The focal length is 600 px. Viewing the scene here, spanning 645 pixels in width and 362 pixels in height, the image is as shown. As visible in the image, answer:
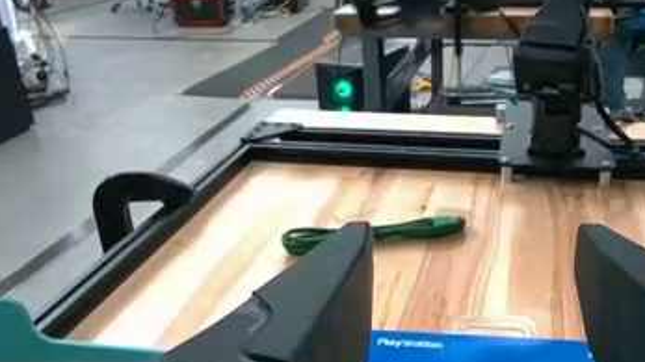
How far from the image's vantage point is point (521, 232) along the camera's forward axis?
0.54 metres

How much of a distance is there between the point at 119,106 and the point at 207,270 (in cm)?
340.5

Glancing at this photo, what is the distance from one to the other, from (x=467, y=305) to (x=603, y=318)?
0.39 m

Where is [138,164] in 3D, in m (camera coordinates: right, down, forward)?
(-0.830, -0.083, 2.985)

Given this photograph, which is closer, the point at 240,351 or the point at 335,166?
the point at 240,351

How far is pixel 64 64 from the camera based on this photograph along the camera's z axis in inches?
168.75

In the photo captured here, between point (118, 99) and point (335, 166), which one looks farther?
point (118, 99)

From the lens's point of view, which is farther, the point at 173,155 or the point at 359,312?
the point at 173,155

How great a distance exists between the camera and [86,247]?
2.35 m

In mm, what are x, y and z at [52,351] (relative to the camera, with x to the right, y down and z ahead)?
(-159, 103, 404)

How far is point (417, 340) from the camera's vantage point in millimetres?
337

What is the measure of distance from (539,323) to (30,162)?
3.08 m

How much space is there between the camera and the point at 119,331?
489 millimetres

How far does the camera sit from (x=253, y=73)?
4.16 m

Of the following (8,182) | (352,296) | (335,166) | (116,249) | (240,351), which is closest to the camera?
(240,351)

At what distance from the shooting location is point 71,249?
7.711ft

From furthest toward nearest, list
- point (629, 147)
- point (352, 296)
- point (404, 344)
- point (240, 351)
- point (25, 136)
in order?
1. point (25, 136)
2. point (629, 147)
3. point (404, 344)
4. point (352, 296)
5. point (240, 351)

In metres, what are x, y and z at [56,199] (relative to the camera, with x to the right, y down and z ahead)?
(-1.075, 0.071, 2.728)

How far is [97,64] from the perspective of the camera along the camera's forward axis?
4657mm

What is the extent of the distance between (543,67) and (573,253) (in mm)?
200

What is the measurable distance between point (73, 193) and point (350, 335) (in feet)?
9.43

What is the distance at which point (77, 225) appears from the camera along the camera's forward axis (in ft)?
8.22
